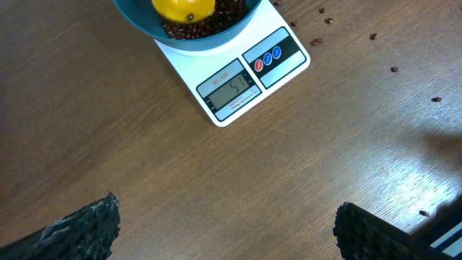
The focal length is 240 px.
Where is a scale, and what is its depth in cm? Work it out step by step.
Location: (233, 73)
Edges: (187, 86), (282, 18)
Apparent span = √((282 − 187)² + (86 − 18)²) = 117 px
Physical span ≈ 15.2 cm
Distance = focal length × physical span ÷ apparent span = 240 × 15.2 ÷ 117 = 31.2 cm
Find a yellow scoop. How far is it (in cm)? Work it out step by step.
Location: (177, 10)
Edges: (157, 11), (213, 11)
Apparent span = 213 − 157 = 56 px
Physical span ≈ 6.7 cm
Distance = focal length × physical span ÷ apparent span = 240 × 6.7 ÷ 56 = 28.7 cm
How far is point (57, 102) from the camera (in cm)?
33.0
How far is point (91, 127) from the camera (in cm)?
32.4
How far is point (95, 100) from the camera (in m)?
0.33
